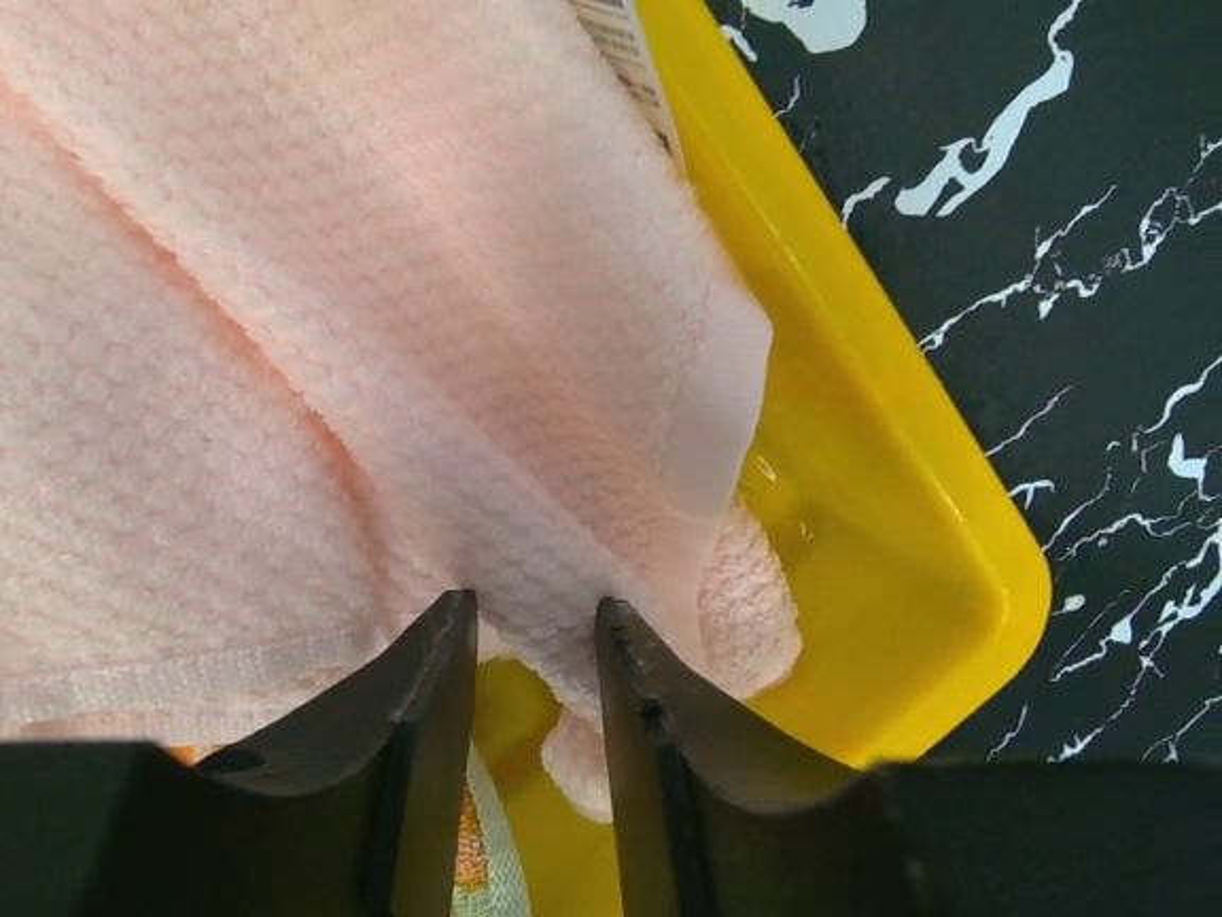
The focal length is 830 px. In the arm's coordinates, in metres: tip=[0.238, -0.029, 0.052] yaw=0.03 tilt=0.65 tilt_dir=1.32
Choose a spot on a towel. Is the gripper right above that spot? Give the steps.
Towel: at (291, 319)
Going straight down, the gripper lands at: (535, 624)
Error right in the picture ~ -0.039 m
Error up in the picture ~ 0.053 m
Picture right, in the arm's axes = (cos(yaw), sin(yaw)) = (cos(0.03), sin(0.03)) = (1.000, 0.030)
Picture up, in the arm's axes = (-sin(yaw), cos(yaw)) = (-0.030, 1.000)
Move = error right * picture right + error up * picture up = -0.039 * (1.000, 0.030) + 0.053 * (-0.030, 1.000) = (-0.041, 0.052) m
Target = tip + move = (0.238, -0.029) + (-0.041, 0.052) = (0.197, 0.023) m
Length of the move = sqrt((-0.041)**2 + 0.052**2) = 0.066 m
Lined up (within 0.02 m)? 0.066 >= 0.02, so no
